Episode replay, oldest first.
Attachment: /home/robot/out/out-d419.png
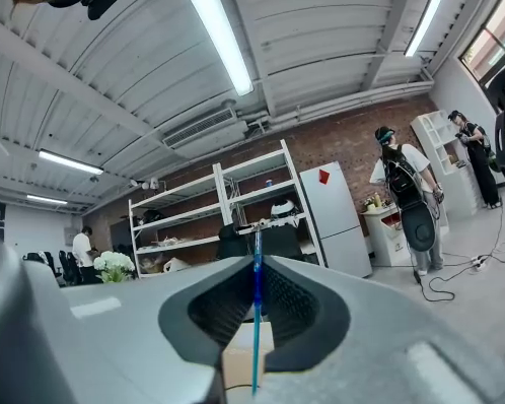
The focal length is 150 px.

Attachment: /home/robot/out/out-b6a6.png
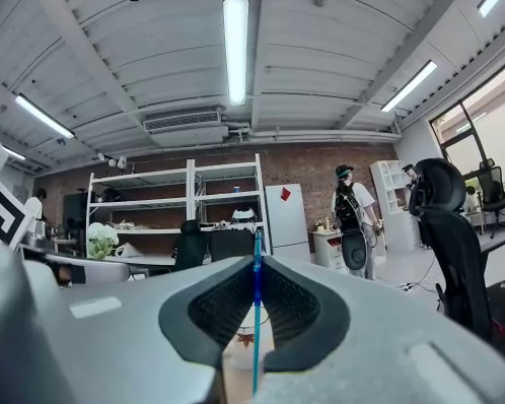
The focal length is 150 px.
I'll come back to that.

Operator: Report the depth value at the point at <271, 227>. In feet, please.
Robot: Around 6.5 feet
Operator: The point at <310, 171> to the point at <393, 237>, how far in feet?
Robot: Around 6.9 feet
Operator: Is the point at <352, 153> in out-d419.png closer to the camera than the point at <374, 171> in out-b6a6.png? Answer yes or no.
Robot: Yes
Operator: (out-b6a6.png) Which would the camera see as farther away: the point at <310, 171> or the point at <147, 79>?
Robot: The point at <310, 171>
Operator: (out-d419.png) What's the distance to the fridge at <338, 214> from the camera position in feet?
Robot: Around 5.3 feet
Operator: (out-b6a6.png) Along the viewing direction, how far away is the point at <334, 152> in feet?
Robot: Around 9.3 feet
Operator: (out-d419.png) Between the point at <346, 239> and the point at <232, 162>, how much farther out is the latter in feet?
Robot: Around 3.6 feet
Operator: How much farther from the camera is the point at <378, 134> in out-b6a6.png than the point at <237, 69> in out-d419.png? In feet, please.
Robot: 4.5 feet
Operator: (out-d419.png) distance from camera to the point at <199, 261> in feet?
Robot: Around 8.6 feet
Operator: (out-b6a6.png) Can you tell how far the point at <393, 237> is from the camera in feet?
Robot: Around 7.6 feet
